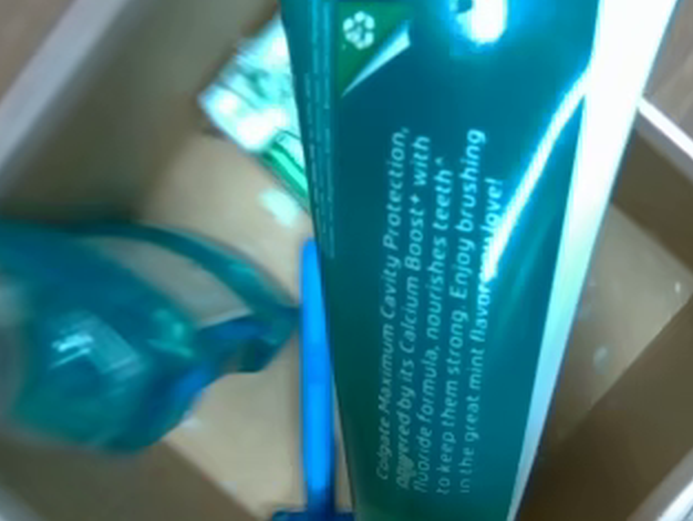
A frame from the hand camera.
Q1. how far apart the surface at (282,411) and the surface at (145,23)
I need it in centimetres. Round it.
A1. 15 centimetres

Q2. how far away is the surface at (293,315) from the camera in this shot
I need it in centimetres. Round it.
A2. 27 centimetres

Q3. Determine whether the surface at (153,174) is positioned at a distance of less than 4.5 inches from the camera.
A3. nope

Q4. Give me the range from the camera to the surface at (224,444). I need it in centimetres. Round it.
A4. 28 centimetres

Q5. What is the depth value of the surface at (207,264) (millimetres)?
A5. 241 millimetres

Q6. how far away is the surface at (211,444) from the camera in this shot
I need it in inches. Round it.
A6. 11 inches

